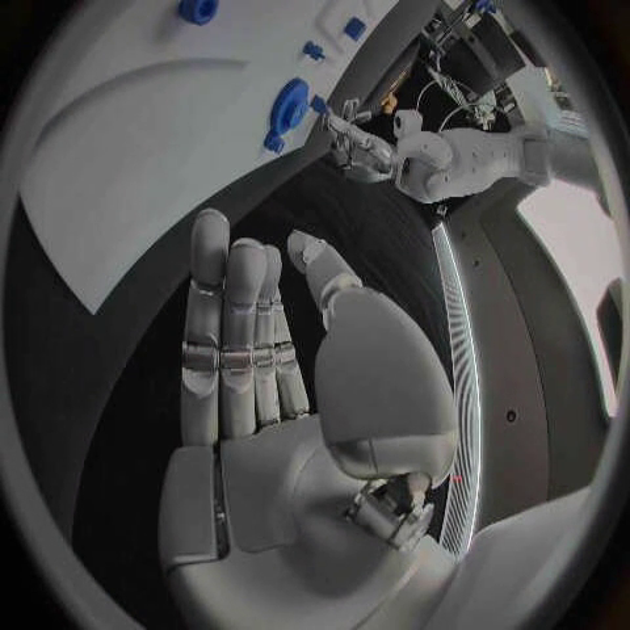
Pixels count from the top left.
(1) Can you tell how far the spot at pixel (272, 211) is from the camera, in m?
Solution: About 0.782m from the camera.
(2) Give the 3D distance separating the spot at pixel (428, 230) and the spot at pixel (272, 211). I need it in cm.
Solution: That's roughly 256.3cm.
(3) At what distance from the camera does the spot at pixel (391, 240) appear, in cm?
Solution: Looks like 137.8cm.
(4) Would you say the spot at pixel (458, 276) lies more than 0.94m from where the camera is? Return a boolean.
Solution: true
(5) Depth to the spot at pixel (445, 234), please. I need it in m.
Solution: Somewhere near 2.108m.
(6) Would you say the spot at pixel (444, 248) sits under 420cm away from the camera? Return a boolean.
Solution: true
